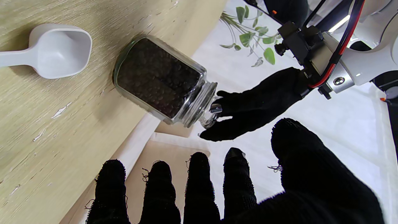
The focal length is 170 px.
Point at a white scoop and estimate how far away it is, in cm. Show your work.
Pixel: (50, 50)
Endpoints: (43, 77), (48, 23)
Size in the image = √((48 - 43)² + (77 - 23)²) = 54 px
True size ≈ 4.1 cm
Depth = focal length × true size / size in the image = 170 × 4.1 / 54 = 12.9 cm
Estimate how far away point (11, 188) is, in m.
0.200
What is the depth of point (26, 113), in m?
0.162
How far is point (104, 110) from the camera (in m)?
0.310
